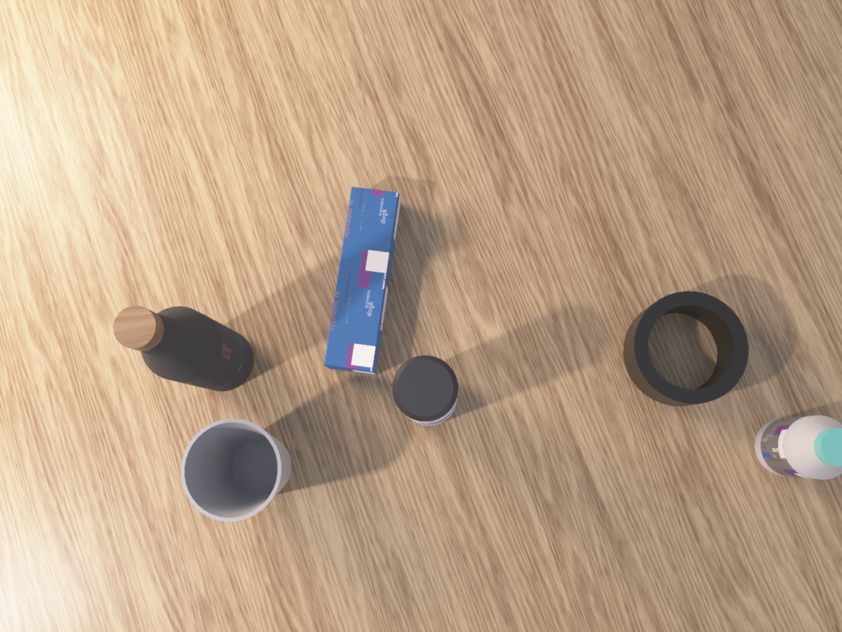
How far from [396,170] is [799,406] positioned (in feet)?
1.460

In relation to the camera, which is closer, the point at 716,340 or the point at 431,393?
the point at 431,393

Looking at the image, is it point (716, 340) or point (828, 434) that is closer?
point (828, 434)

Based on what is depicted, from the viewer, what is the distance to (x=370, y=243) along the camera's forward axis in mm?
785

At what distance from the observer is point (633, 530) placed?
774 millimetres

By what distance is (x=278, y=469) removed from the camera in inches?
26.90

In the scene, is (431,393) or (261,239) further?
(261,239)

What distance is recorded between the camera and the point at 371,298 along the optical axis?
2.550 feet

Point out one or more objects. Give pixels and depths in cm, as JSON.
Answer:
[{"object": "can", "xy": [425, 390], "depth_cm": 66.6}]

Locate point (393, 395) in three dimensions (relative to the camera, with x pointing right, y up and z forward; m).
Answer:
(-0.022, -0.063, 0.669)

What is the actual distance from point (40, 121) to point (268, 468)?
1.394ft

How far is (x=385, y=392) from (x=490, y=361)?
4.13 inches

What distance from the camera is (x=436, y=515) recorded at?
30.77 inches

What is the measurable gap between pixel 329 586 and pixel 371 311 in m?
0.256

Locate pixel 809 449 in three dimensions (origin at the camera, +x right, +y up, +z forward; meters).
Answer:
(0.317, -0.109, 0.686)

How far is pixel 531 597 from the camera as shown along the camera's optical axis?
768 millimetres

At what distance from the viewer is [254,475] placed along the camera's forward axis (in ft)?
2.588

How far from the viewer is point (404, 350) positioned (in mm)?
806
